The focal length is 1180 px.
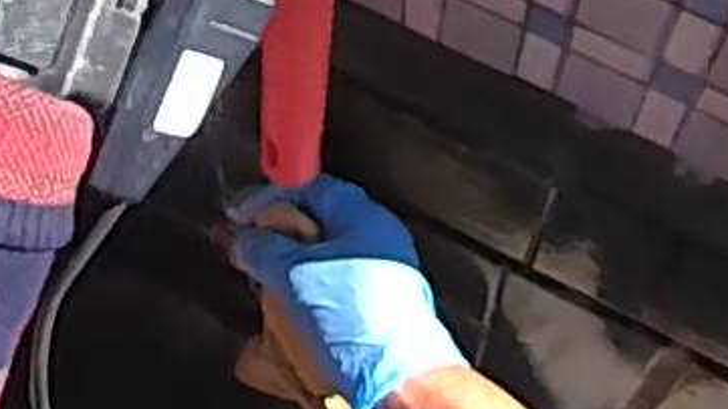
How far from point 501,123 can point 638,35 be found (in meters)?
0.107

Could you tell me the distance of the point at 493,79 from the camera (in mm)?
600

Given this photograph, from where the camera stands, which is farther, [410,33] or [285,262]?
[410,33]

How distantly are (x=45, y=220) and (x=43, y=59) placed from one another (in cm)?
4.5

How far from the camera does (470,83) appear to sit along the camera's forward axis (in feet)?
1.981

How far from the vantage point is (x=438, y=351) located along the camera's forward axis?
519mm

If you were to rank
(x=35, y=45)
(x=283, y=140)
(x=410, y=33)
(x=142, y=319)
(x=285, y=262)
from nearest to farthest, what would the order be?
(x=35, y=45) < (x=283, y=140) < (x=285, y=262) < (x=410, y=33) < (x=142, y=319)

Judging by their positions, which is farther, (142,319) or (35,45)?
(142,319)

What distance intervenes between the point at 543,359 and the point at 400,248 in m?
0.628

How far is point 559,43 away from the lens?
0.550 metres

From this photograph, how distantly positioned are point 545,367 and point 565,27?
671 millimetres

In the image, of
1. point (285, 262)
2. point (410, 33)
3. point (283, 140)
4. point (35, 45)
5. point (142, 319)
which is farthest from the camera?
point (142, 319)

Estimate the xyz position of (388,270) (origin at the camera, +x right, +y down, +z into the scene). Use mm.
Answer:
(11, 30, 532)

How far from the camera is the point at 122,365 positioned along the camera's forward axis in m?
1.103

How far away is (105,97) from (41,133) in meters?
0.031

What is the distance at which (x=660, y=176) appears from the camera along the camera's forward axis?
0.587 meters

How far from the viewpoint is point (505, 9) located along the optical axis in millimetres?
552

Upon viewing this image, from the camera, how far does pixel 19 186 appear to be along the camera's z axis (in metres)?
0.291

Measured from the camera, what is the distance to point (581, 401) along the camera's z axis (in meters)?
1.075

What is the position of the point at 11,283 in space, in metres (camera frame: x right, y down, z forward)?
(-0.091, 0.020, 0.304)

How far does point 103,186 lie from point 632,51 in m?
0.282

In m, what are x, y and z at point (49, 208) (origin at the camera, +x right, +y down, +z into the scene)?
(-0.082, 0.001, 0.306)

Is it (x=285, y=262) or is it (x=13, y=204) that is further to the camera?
(x=285, y=262)
